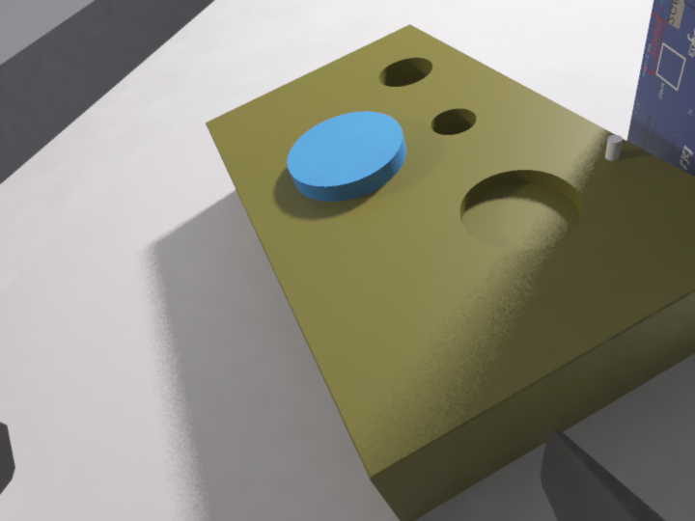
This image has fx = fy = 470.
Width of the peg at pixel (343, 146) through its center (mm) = 48
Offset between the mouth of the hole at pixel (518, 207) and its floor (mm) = 6
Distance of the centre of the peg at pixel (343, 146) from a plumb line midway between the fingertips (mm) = 127
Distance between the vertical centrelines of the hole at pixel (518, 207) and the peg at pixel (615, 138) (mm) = 37
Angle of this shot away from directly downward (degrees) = 44
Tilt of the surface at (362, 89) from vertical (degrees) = 90
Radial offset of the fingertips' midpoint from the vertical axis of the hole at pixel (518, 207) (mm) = 104
